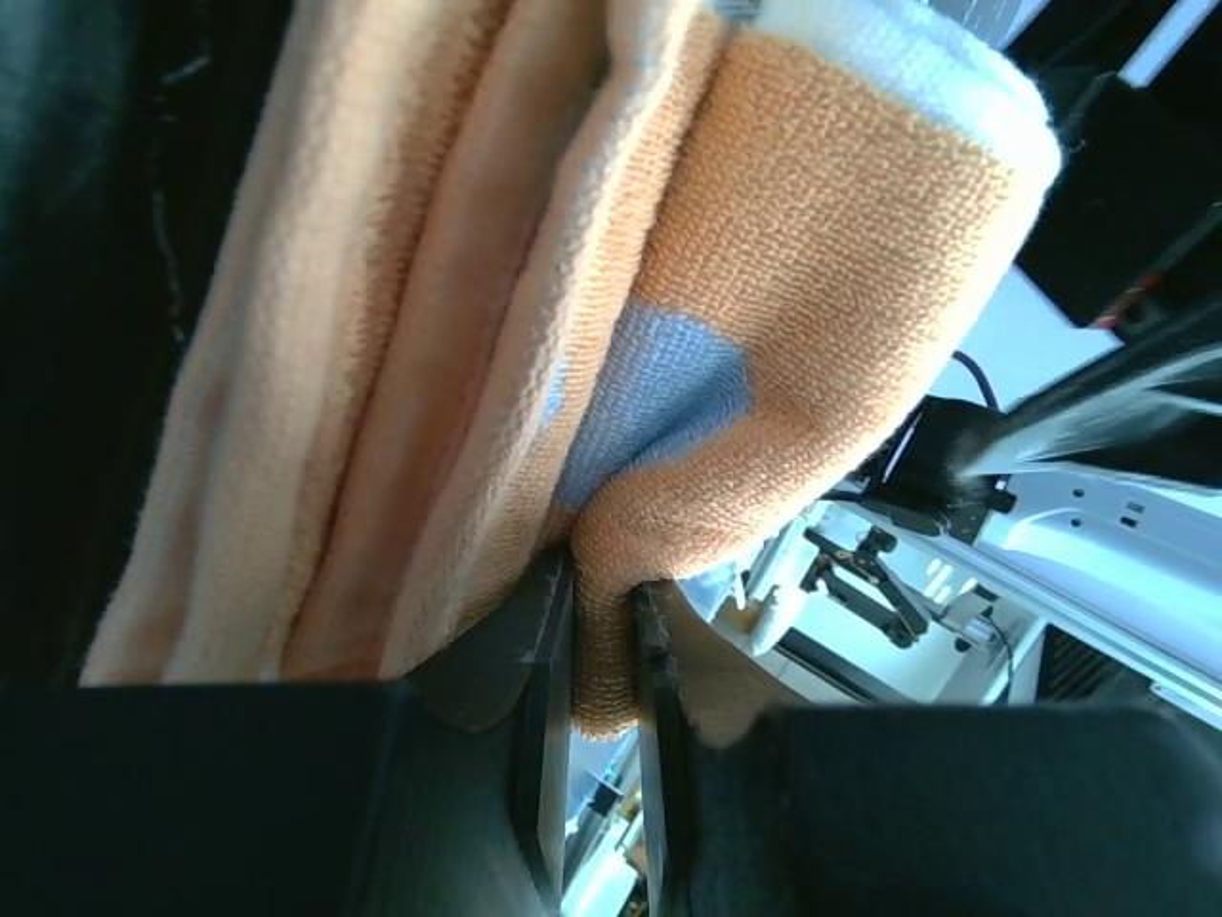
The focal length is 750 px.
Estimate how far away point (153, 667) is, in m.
0.092
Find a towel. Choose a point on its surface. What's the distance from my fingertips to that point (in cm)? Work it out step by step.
Where the fingertips would meet: pixel (604, 562), depth ~ 14.9 cm
Towel: pixel (600, 276), depth ~ 9.7 cm
Ahead = object depth - fingertip depth = 9.7 - 14.9 = -5.2 cm
Right of the fingertips ~ 0.0 cm
Down from the fingertips ~ -4.4 cm
Total distance = sqrt(ahead**2 + right**2 + down**2) = sqrt((-5.2)**2 + 0.0**2 + (-4.4)**2) = 6.8 cm
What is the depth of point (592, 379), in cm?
11.0
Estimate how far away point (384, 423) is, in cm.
9.8
